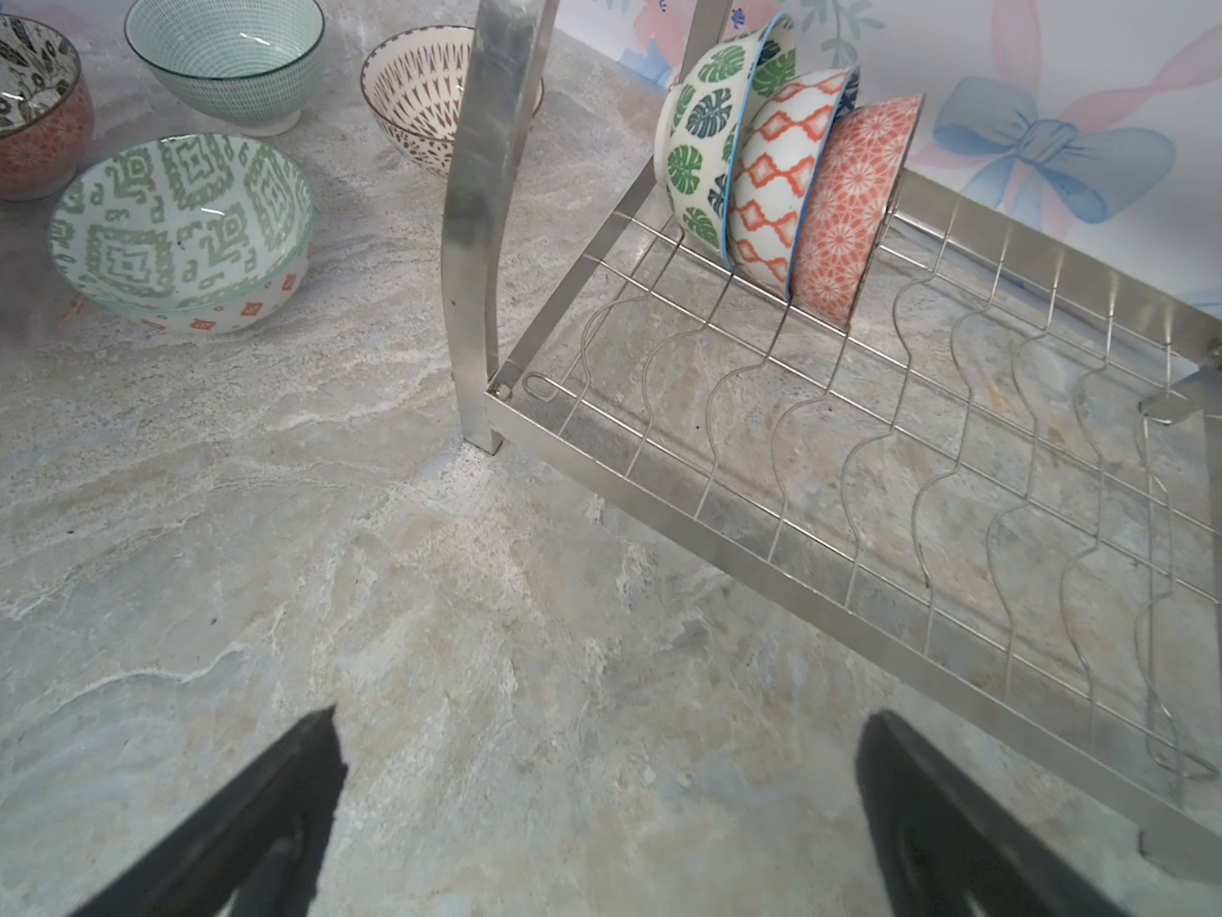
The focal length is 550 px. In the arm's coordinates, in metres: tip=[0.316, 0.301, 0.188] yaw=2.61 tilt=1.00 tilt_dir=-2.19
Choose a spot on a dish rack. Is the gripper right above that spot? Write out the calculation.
Dish rack: pixel (967, 476)
Spot straight below the gripper: (541, 758)
Offset right in the image ≈ 0.258 m
Offset up in the image ≈ 0.140 m
Image right, in the arm's axes = (cos(yaw), sin(yaw)) = (cos(2.61), sin(2.61)) = (-0.862, 0.507)
Image up, in the arm's axes = (-sin(yaw), cos(yaw)) = (-0.507, -0.862)
Move = offset right × image right + offset up × image up = 0.258 × (-0.862, 0.507) + 0.140 × (-0.507, -0.862) = (-0.293, 0.010) m
Target = tip + move = (0.316, 0.301) + (-0.293, 0.010) = (0.023, 0.311) m
Length of the move = √((-0.293)² + 0.010²) = 0.293 m
Lined up (within 0.02 m)? 0.293 ≥ 0.02, so no
